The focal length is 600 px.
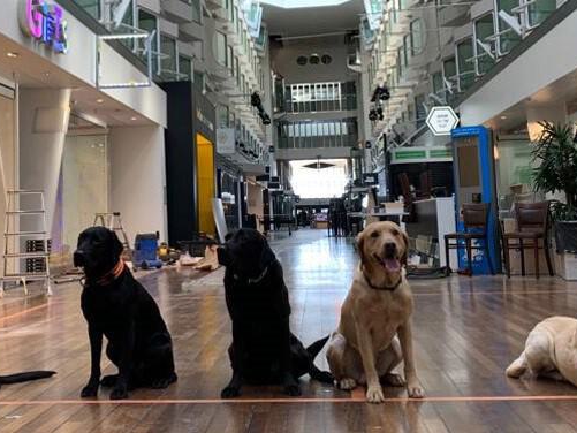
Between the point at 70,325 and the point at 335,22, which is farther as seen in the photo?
the point at 335,22

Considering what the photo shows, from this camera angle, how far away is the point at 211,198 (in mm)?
16817

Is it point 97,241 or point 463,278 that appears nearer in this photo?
point 97,241

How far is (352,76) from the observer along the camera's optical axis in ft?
169

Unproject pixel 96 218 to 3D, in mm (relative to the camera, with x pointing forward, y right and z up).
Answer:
(13135, -4386, -41)

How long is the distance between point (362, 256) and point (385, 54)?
2545 centimetres

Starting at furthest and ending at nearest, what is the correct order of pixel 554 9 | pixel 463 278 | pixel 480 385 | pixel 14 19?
pixel 554 9 > pixel 463 278 > pixel 14 19 > pixel 480 385

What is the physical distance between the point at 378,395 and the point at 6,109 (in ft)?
26.9

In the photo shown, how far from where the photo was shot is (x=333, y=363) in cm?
296

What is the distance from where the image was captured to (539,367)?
316cm

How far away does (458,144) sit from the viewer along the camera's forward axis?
10111 mm

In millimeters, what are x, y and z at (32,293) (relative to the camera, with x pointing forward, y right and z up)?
(7733, -3486, -1051)

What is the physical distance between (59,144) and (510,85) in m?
9.44

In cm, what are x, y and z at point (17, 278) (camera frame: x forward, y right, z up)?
(745, -357, -82)

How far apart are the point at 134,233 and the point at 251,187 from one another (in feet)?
66.8

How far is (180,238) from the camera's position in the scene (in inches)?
594

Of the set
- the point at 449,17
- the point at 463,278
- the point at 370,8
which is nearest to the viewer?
the point at 463,278

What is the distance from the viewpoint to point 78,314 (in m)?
5.67

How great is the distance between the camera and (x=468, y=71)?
16.5 metres

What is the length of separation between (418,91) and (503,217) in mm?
12152

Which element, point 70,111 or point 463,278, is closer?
point 463,278

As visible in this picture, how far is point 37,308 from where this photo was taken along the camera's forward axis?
6248 mm

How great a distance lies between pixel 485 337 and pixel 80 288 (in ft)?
18.8
